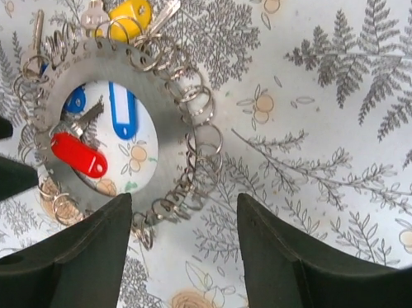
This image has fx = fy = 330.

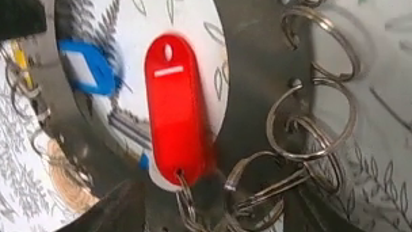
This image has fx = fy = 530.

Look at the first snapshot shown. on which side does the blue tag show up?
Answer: Left
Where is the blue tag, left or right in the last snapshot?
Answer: Left
